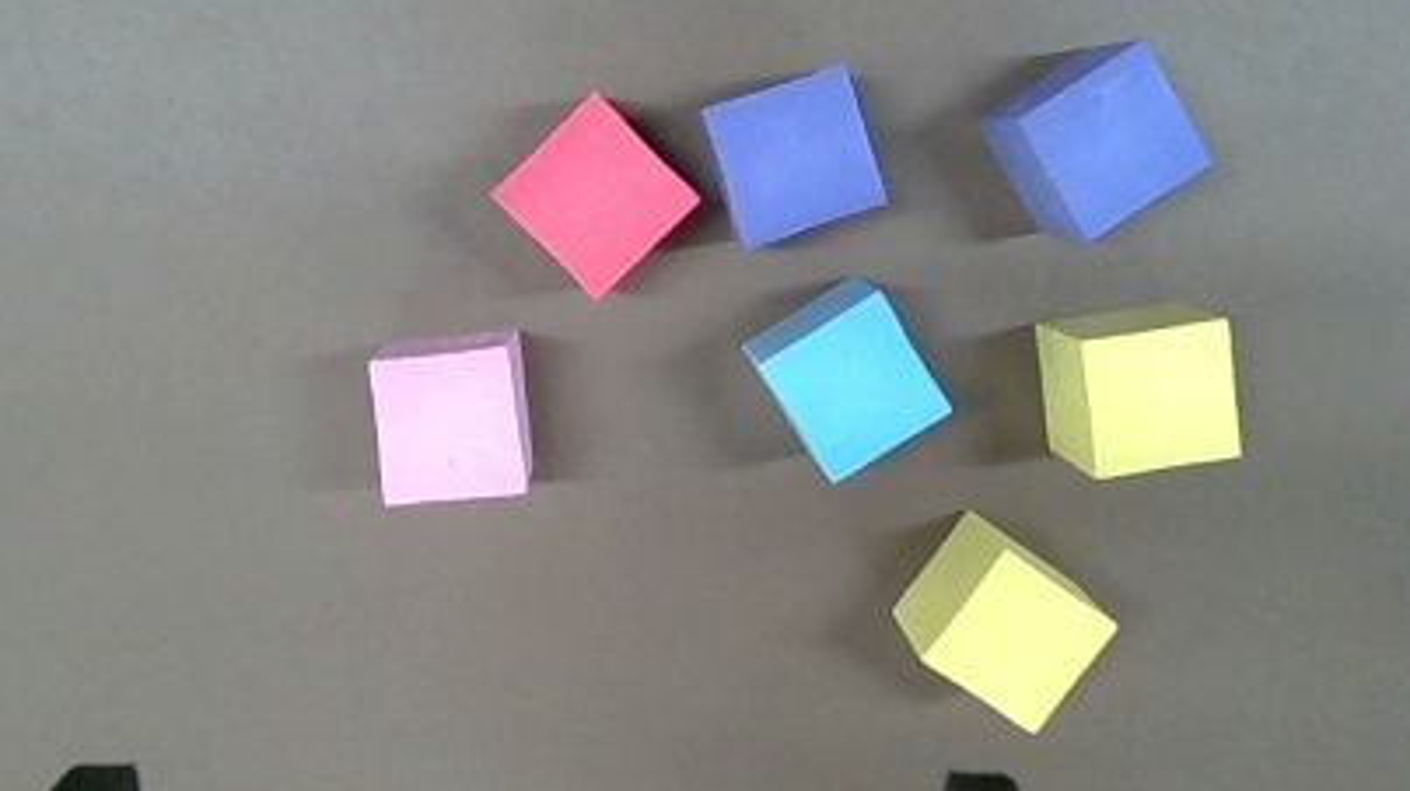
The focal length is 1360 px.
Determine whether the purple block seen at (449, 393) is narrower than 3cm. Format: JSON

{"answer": false}

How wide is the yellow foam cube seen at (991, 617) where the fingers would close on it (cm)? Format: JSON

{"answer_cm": 7.8}

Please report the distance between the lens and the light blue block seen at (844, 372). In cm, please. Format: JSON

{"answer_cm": 56.0}

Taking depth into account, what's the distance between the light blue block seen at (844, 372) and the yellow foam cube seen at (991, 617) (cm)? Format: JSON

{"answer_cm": 12.4}

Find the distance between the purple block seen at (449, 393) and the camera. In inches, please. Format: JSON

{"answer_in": 22.0}

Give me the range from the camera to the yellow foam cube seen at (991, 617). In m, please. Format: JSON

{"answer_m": 0.574}

